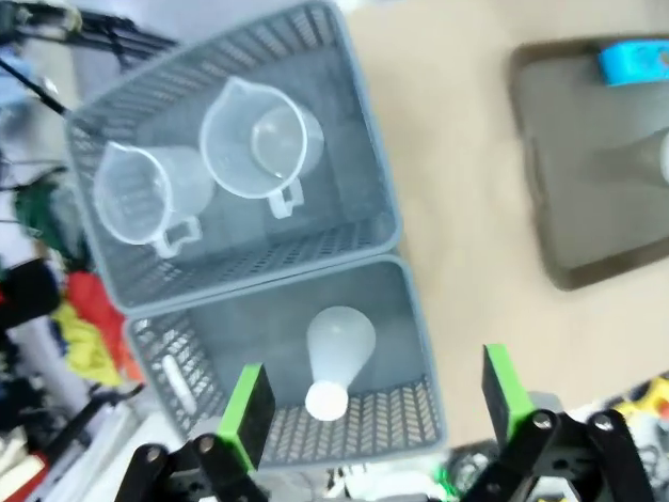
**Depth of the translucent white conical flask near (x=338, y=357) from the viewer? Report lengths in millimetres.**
approx. 390 mm

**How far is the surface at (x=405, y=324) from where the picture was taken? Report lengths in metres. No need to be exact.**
approx. 0.46 m

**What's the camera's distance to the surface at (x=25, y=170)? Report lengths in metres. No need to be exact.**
approx. 1.26 m

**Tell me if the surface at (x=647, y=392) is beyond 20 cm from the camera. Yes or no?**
yes

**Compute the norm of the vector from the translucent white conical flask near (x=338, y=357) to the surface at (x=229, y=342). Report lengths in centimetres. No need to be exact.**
approx. 18 cm

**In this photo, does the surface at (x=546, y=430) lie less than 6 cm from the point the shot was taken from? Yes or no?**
no

